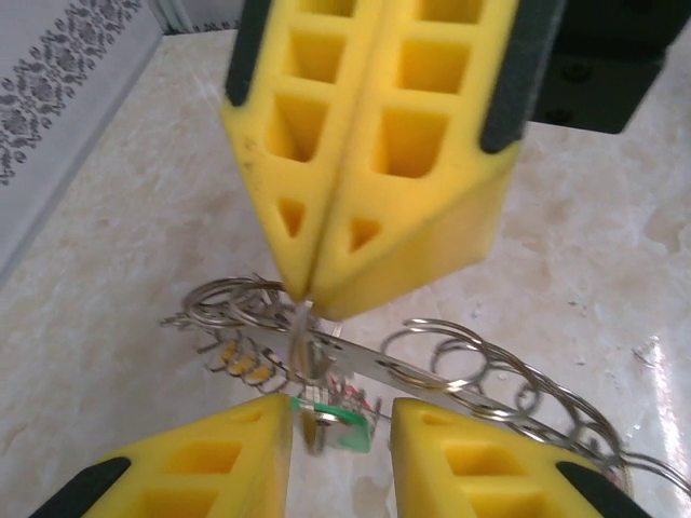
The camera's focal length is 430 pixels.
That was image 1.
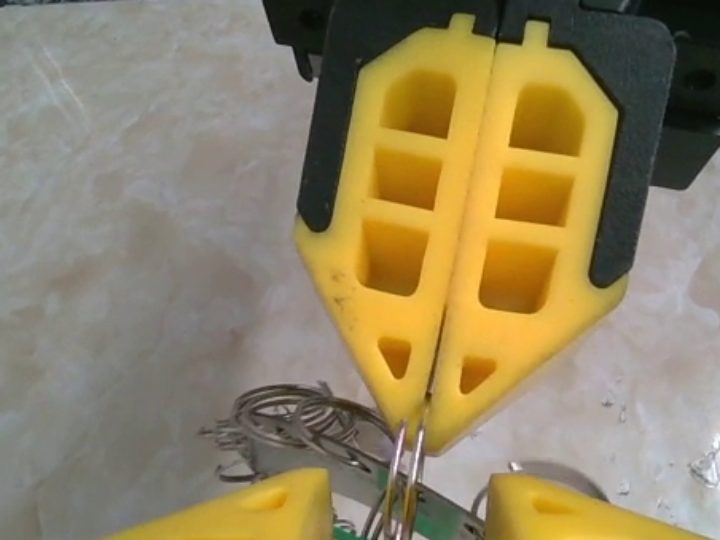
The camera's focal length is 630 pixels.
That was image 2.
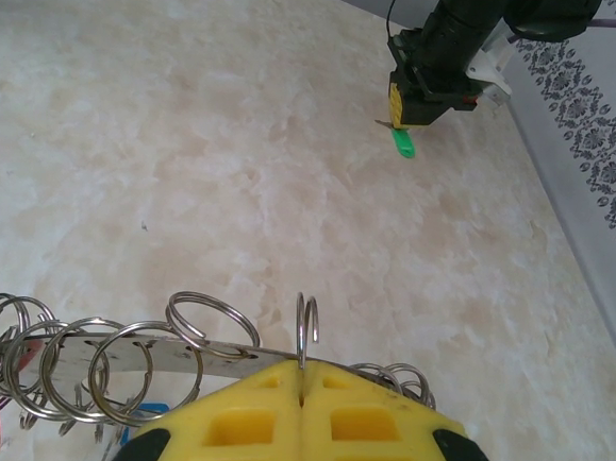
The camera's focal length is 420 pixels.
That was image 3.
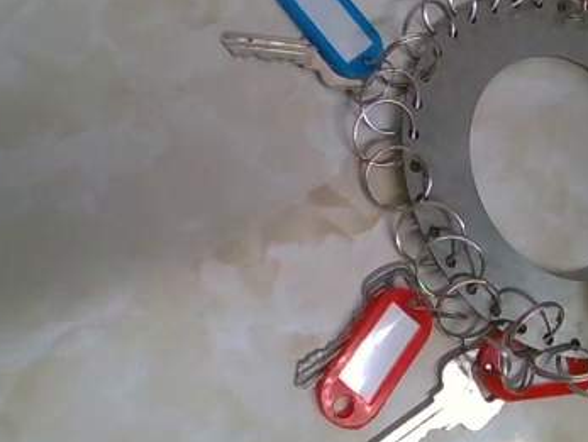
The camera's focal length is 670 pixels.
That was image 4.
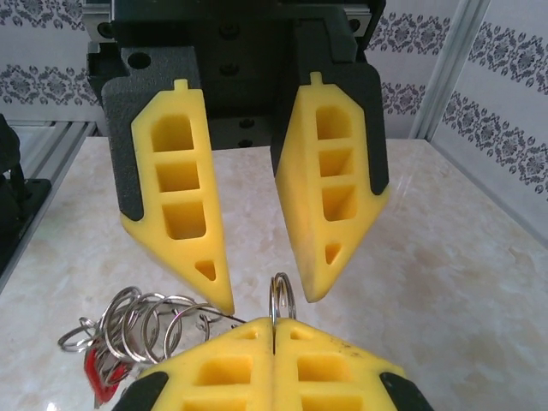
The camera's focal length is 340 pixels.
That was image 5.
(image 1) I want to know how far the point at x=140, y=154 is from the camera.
Estimated at 52.9 centimetres.
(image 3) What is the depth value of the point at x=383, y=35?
Maybe 62.2 centimetres.
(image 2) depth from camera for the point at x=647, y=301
That's 35.8 centimetres.
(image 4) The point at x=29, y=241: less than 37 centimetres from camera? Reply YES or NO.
YES.
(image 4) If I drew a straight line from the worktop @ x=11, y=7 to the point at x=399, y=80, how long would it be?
Somewhere around 13.0 centimetres.
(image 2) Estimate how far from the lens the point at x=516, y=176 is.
Close to 9.2 centimetres.
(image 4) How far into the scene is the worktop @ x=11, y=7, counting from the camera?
Its depth is about 19.4 centimetres.
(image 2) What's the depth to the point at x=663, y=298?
Looks like 35.8 centimetres.
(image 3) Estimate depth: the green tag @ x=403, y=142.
The camera is 50.1 centimetres from the green tag @ x=403, y=142.
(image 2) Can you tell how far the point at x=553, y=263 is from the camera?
I'd say 9.1 centimetres.
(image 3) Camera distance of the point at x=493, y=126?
I'd say 62.7 centimetres.
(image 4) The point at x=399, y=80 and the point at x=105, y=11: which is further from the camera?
The point at x=399, y=80, I'd say.
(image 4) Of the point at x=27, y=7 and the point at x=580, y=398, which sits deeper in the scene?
The point at x=580, y=398 is farther.
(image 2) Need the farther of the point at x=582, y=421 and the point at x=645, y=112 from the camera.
That's the point at x=582, y=421.
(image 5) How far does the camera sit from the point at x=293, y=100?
Maybe 10.8 centimetres.
